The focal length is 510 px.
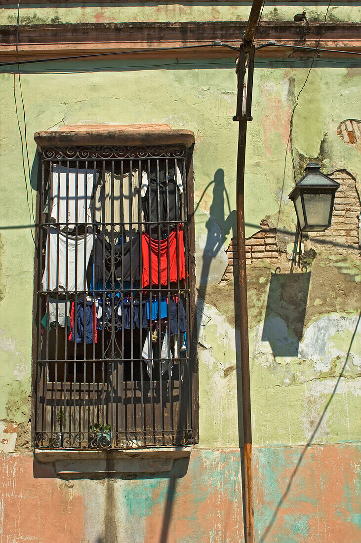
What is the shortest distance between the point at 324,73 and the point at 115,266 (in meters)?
2.80

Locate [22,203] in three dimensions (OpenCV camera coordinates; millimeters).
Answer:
(-1495, -642, 4844)

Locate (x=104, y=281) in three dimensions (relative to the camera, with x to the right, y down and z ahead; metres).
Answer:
(-0.69, 0.09, 4.62)

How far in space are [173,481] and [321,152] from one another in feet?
10.8

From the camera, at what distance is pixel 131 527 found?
4281mm

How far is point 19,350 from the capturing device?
4.59 metres

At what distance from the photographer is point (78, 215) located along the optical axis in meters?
4.83

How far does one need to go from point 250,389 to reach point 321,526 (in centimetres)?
125

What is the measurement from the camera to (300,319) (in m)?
4.66

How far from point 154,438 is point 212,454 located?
513mm

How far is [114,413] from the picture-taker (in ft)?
14.7

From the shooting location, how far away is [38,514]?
429cm

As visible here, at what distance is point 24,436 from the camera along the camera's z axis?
446cm

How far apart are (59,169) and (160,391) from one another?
2264 mm

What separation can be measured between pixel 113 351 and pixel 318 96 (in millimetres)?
3147

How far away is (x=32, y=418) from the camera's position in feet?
14.6

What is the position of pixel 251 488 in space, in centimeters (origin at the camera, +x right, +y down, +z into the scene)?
(59, 182, 428)

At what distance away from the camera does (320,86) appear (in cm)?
504
